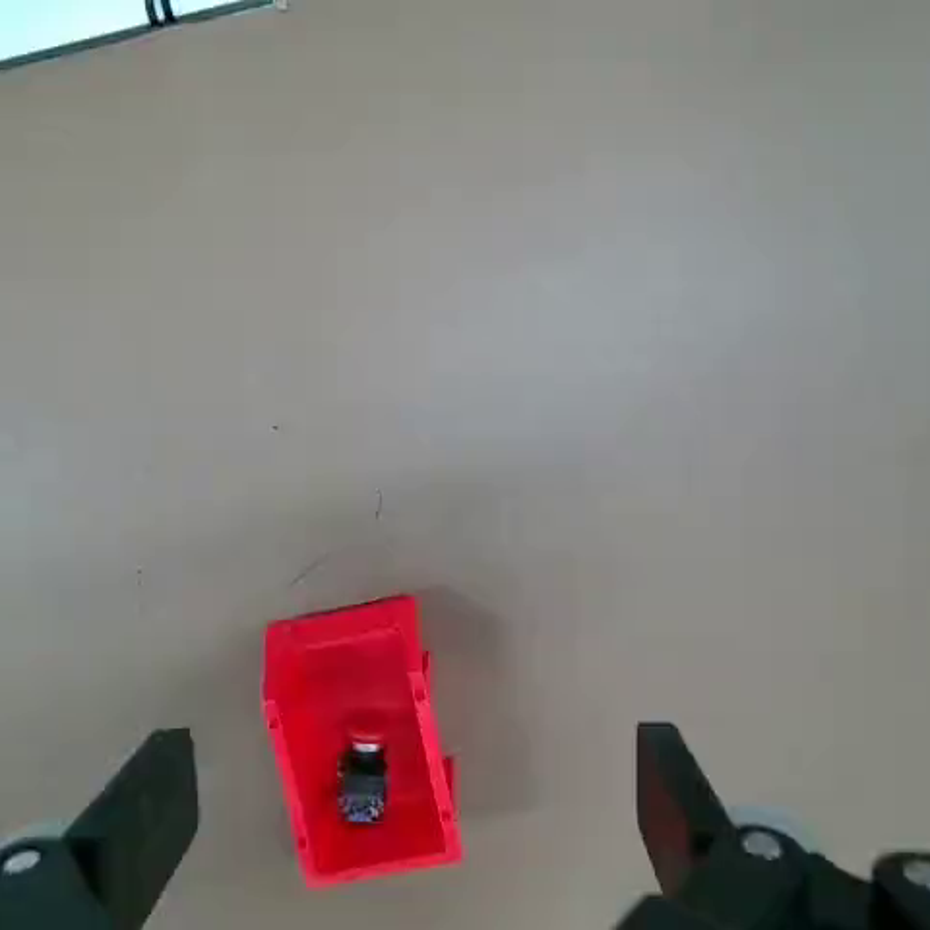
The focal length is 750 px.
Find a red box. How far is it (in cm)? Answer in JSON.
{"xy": [341, 669], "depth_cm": 57.6}
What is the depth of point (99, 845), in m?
0.106
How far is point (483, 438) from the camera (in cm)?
56.3
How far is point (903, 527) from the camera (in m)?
0.566
